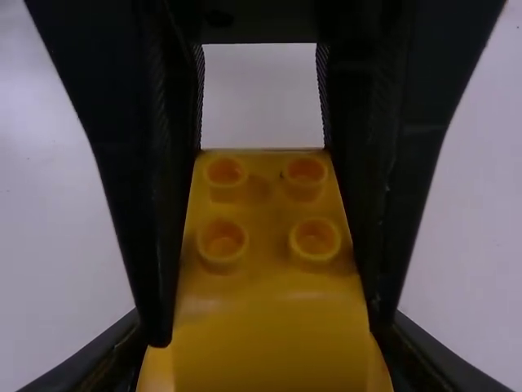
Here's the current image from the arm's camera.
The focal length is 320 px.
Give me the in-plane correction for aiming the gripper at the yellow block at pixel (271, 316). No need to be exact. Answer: Right by 0 cm / up by 3 cm
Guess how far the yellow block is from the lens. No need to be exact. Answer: 6 cm
